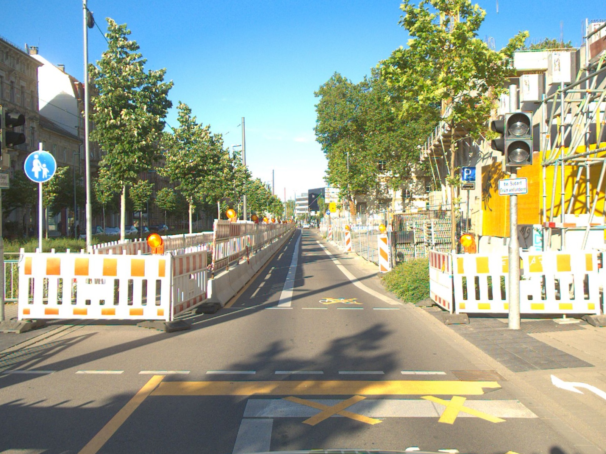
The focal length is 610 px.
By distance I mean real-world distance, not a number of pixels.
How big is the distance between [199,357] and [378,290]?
8.27 metres

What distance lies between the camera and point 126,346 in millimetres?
7875

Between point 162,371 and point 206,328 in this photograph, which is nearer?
point 162,371

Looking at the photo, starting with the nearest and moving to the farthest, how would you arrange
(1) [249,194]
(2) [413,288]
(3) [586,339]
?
(3) [586,339], (2) [413,288], (1) [249,194]

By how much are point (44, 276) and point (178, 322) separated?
203cm

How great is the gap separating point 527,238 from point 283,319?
5440mm

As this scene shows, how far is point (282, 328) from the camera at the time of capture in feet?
30.4

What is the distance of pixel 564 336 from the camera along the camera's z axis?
26.9ft

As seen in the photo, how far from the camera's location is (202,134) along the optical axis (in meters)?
25.8

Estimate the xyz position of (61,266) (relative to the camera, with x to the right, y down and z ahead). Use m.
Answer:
(-3.53, 0.56, 9.09)

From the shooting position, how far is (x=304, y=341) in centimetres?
819

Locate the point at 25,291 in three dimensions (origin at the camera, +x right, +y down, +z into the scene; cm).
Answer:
(-511, 113, 1148)

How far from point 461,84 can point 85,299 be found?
8909 millimetres

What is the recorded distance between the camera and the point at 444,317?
32.8 ft

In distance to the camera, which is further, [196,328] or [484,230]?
[484,230]

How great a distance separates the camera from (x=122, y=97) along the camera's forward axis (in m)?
15.5

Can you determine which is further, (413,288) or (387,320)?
(413,288)

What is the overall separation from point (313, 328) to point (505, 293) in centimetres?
459

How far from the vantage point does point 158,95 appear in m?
16.4

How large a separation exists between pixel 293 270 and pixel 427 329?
1247 cm

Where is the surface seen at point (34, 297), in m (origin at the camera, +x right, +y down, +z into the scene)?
(-4.97, 1.25, 11.53)

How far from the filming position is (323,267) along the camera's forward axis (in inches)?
903

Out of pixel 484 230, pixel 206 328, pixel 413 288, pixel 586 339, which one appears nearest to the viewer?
pixel 586 339
